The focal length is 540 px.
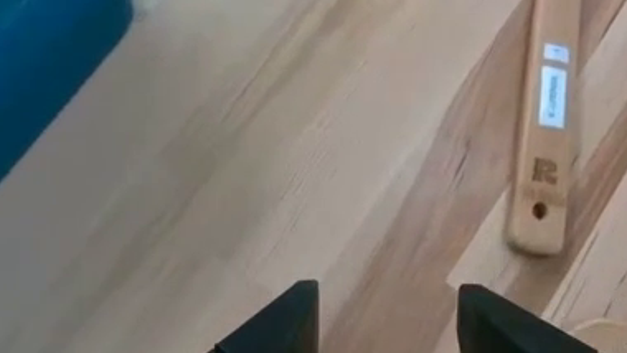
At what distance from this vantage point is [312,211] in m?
0.23

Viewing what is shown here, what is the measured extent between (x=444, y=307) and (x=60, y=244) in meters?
0.16

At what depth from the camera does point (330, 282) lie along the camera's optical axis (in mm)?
222

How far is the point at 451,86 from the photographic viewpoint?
251 mm

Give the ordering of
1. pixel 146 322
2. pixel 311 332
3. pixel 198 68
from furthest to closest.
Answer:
pixel 198 68 > pixel 146 322 > pixel 311 332

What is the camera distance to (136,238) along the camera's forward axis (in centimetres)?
22.1

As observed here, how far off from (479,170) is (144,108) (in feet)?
0.49

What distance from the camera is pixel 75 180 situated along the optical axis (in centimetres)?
22.6

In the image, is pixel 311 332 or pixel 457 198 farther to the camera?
pixel 457 198

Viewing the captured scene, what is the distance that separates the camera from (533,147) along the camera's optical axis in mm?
238

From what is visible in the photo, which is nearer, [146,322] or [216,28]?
[146,322]

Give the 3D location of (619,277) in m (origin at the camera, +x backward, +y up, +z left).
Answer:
(-0.231, -0.046, -0.138)

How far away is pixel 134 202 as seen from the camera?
226 millimetres

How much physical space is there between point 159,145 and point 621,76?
0.22 metres

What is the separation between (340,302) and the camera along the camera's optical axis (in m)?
0.22

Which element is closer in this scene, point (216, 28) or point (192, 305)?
point (192, 305)

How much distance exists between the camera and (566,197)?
0.23m

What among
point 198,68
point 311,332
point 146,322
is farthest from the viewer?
point 198,68

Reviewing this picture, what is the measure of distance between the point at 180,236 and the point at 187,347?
0.04m

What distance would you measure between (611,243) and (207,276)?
0.593ft

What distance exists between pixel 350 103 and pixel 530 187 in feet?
0.29

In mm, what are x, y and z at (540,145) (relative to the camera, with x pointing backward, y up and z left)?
(-238, 14, -103)

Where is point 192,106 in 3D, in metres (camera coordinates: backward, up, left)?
(-0.239, 0.030, 0.052)
